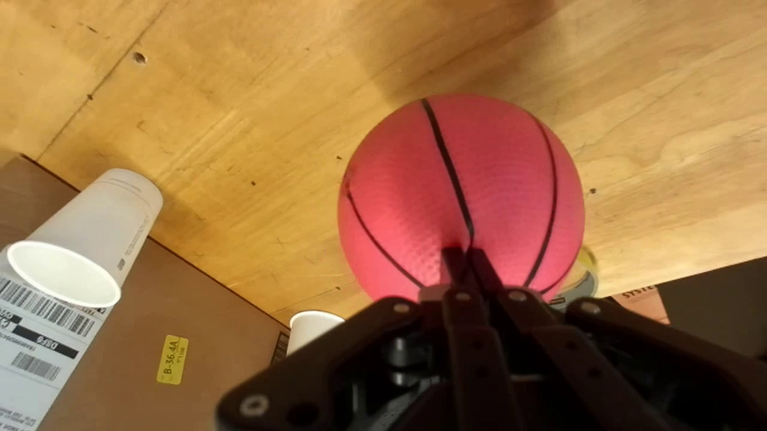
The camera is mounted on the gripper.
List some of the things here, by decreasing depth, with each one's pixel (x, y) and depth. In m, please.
clear tape roll: [582, 281]; 0.437 m
brown cardboard box: [114, 385]; 0.407 m
white paper cup: [83, 255]; 0.342 m
red basketball: [438, 173]; 0.169 m

